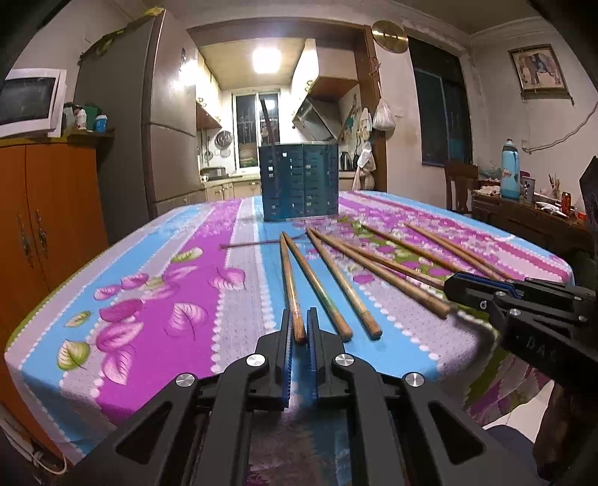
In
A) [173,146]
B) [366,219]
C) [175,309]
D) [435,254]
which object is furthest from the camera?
[173,146]

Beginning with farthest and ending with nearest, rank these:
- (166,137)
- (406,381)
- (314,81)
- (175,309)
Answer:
(314,81) → (166,137) → (175,309) → (406,381)

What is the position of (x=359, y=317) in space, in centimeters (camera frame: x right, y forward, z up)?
(4.1, 14.6, -4.2)

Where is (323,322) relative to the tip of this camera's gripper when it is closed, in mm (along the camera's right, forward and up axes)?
(16, 12, -9)

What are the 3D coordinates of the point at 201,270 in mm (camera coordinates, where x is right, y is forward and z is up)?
(-103, 230, -16)

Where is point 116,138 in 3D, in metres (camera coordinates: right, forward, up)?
(-0.808, 0.682, 0.515)

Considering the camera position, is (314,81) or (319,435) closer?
(319,435)

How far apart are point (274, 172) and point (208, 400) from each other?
0.37m

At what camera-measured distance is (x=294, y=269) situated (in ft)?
0.72

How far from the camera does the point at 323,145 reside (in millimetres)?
372

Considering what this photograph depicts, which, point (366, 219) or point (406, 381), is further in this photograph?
point (366, 219)

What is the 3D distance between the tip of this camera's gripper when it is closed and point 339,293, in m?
0.06

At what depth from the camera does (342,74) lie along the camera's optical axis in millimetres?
1492

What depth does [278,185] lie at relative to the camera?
0.39 metres

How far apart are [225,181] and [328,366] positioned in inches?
113.35

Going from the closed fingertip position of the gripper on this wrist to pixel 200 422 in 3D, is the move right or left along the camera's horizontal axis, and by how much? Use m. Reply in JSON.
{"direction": "left", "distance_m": 0.034}

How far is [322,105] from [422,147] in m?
1.18

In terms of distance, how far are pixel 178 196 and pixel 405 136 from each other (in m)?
1.62

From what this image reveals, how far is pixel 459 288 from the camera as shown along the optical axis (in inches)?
5.03

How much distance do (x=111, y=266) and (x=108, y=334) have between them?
182 millimetres

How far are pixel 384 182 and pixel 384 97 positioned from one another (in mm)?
680

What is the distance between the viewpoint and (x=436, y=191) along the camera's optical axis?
1.68 metres

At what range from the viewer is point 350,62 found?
1.45m

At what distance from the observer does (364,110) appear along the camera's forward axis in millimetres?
1504

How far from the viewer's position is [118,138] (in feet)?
2.24

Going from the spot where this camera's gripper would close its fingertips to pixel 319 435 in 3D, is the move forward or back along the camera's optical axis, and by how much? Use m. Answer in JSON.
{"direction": "back", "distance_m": 0.054}

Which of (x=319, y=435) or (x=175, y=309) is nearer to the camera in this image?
(x=319, y=435)
